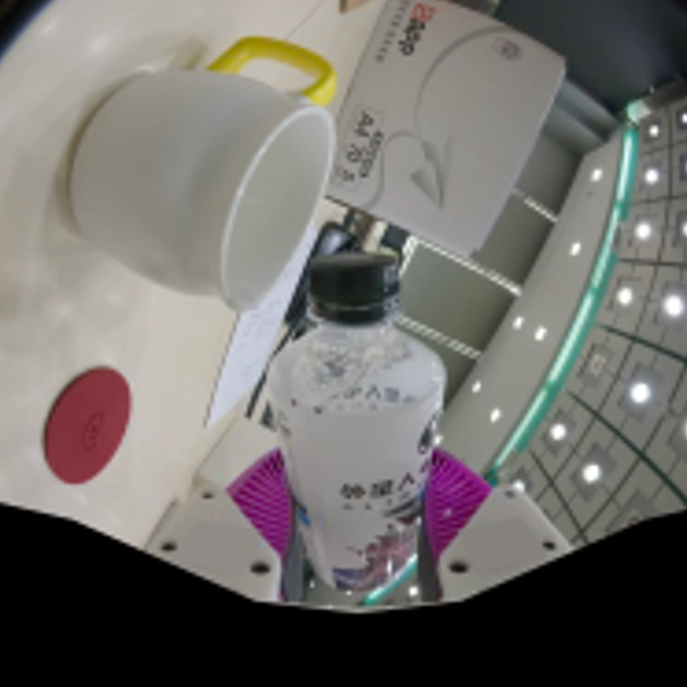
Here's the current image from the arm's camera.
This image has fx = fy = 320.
Can you tell how far the mug at (197, 175) is from the camera?
Answer:
Approximately 0.2 ft.
More than 0.63 ft between the camera and the bottle at (352, 426)?
Answer:
No.
How far is point (622, 301) to point (411, 249)?
Answer:
Approximately 10.7 ft.
In this picture, how far from the camera is the box at (445, 101)?
Answer:
About 0.9 ft.
For this image, determine the depth of point (530, 234).
Answer:
Around 14.1 ft.
I'm trying to tell which is farther from the camera, point (474, 378) or point (570, 138).
Answer:
It's point (474, 378).
